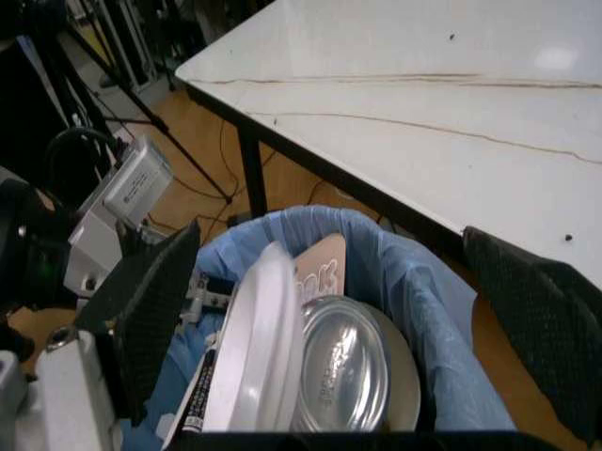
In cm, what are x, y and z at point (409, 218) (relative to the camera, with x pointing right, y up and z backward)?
(10.3, 0.5, -27.9)

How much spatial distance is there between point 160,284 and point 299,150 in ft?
1.01

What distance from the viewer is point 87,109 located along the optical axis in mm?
995

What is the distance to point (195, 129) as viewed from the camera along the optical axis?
220.6 centimetres

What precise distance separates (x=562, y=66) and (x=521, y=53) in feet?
0.15

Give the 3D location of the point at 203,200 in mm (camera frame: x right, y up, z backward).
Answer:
(-523, 104, -1691)

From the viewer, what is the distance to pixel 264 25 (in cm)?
64.9

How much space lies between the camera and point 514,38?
0.38 meters

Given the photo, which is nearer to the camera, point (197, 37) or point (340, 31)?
point (340, 31)

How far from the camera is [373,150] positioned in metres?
0.33

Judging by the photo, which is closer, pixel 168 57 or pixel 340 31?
pixel 340 31

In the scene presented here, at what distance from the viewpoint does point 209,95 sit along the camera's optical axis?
53.2cm

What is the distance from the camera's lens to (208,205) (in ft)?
5.42

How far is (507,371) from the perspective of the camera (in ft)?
2.87

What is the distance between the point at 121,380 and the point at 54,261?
16.4 centimetres

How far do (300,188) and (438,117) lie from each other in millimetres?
1207

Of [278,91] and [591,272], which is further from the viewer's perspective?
[278,91]
